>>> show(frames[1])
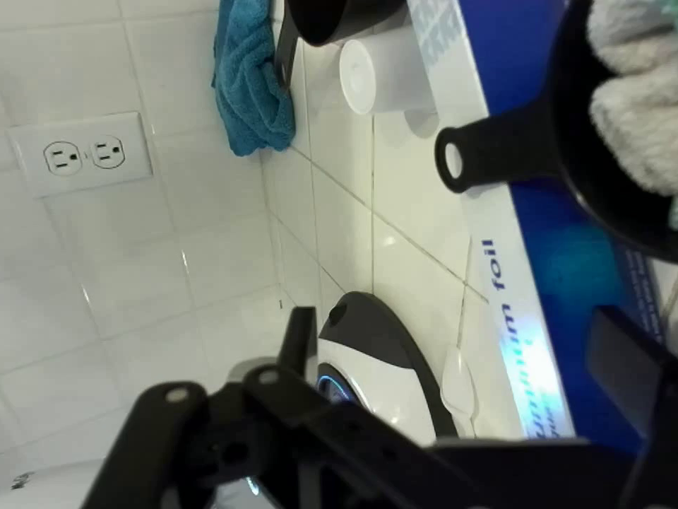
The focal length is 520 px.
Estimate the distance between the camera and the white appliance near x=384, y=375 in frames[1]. Close to 15.8in.
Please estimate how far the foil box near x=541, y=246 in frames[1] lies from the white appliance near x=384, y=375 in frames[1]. 9.6in or so.
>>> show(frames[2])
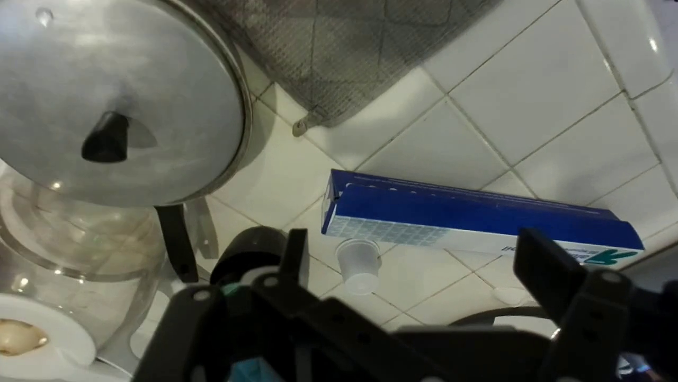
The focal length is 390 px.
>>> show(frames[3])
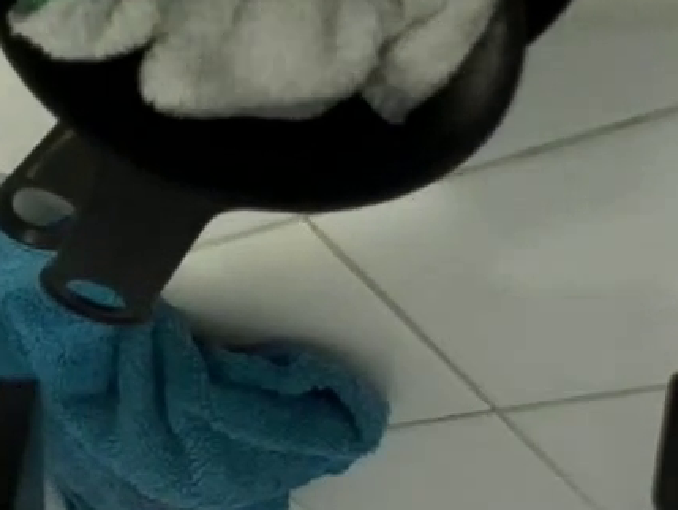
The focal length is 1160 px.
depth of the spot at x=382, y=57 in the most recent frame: Approximately 7.5in.
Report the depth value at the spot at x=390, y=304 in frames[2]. It's roughly 20.3in from the lens.
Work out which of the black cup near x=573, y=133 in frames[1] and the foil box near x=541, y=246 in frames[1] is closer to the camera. The black cup is nearer the lens.
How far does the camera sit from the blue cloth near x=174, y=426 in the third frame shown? I'd say 14.6in.
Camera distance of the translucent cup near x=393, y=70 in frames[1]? About 10.3in.
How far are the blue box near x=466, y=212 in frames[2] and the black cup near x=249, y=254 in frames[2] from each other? It's about 8.2in.
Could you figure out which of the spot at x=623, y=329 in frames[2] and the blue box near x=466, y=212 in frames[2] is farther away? The blue box near x=466, y=212 in frames[2] is further away.
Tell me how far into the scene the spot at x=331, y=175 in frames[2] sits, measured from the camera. Roughly 14.3in from the viewpoint.
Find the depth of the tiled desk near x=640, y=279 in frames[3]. Roughly 13.0in from the viewpoint.
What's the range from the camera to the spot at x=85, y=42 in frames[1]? Looks like 19.4in.
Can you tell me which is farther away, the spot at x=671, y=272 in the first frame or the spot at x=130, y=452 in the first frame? The spot at x=671, y=272 in the first frame is further.
